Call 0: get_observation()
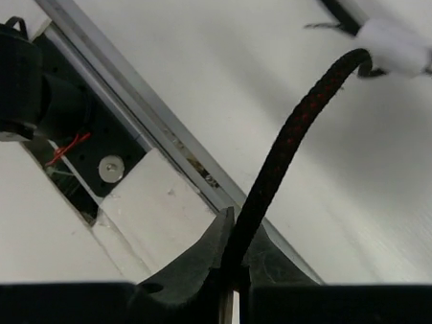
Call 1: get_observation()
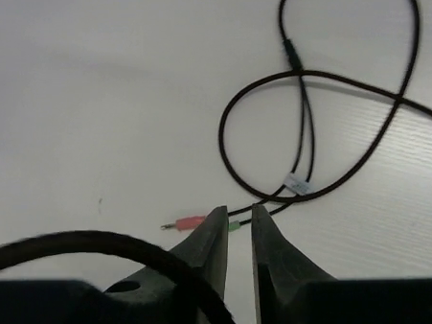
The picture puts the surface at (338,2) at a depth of 29 cm.
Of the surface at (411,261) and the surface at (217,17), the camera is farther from the surface at (217,17).
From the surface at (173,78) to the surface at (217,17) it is 6 cm.
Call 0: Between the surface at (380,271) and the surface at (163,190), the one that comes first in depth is the surface at (380,271).
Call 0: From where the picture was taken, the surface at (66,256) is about 43 cm away.
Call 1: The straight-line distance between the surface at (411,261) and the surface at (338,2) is 20 cm.
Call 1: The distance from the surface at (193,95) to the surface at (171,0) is 9 cm.
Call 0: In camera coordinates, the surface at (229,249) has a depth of 10 cm.
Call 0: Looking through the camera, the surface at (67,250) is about 43 cm away.
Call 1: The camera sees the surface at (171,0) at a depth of 34 cm.
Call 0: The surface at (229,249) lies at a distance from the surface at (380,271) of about 26 cm.
